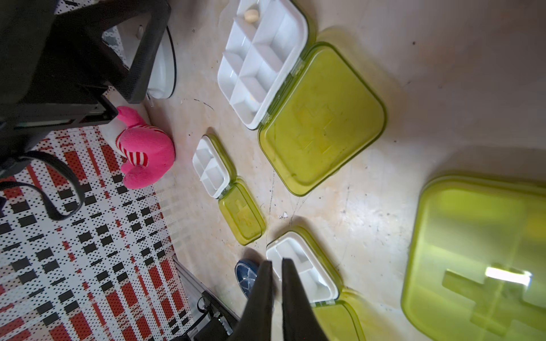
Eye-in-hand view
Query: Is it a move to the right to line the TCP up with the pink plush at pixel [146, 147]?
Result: no
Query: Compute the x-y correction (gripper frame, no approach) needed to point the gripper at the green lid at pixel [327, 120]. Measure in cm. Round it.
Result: 4 right, 5 up
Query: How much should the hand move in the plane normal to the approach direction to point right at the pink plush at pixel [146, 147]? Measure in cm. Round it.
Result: 21 left, 2 down
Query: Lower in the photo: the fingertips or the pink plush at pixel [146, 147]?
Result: the fingertips
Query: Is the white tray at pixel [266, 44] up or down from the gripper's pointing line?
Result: up
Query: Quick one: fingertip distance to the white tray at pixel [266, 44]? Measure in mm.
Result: 142
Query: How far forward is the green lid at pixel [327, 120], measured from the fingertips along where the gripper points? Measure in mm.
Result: 78
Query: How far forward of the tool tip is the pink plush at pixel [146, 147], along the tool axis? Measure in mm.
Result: 226
